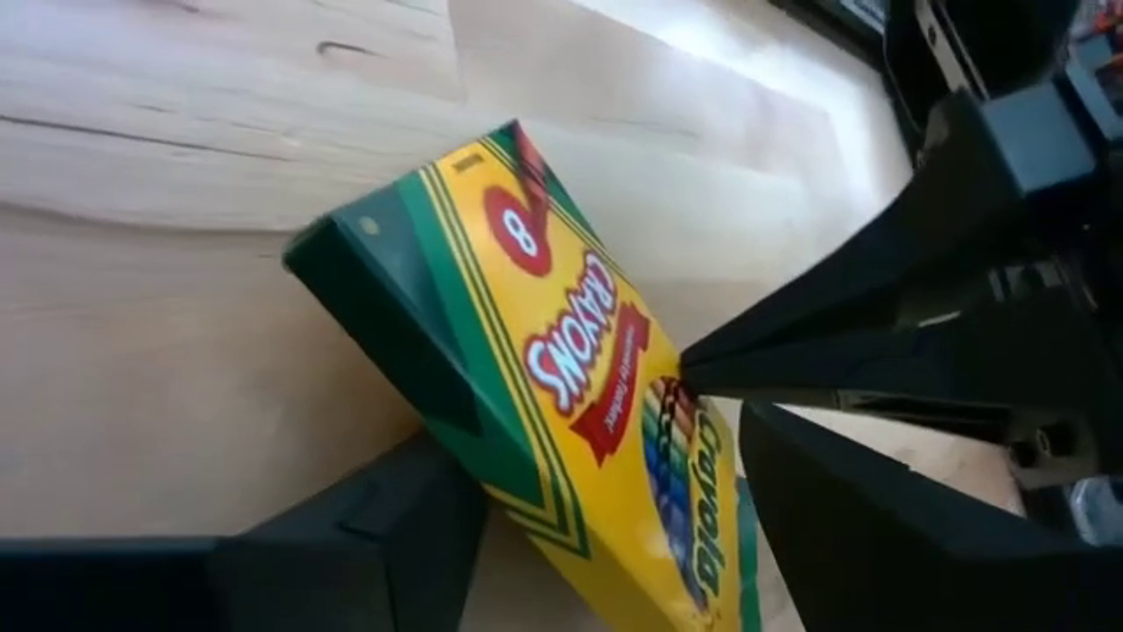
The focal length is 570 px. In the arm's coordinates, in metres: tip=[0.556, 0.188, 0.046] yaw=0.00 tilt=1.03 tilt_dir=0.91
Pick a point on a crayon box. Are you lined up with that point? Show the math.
Crayon box: pixel (546, 380)
Going straight down, the gripper lands at: (618, 420)
Error right in the picture ≈ -0.029 m
Error up in the picture ≈ 0.000 m
Picture right, in the arm's axes = (cos(yaw), sin(yaw)) = (cos(0.00), sin(0.00)) = (1.000, 0.000)
Picture up, in the arm's axes = (-sin(yaw), cos(yaw)) = (0.000, 1.000)
Move = error right × picture right + error up × picture up = -0.029 × (1.000, 0.000) + 0.000 × (0.000, 1.000) = (-0.029, 0.000) m
Target = tip + move = (0.556, 0.188) + (-0.029, 0.000) = (0.527, 0.188) m
Distance to move = √((-0.029)² + 0.000²) = 0.029 m
Lined up (within 0.02 m)? 0.029 ≥ 0.02, so no
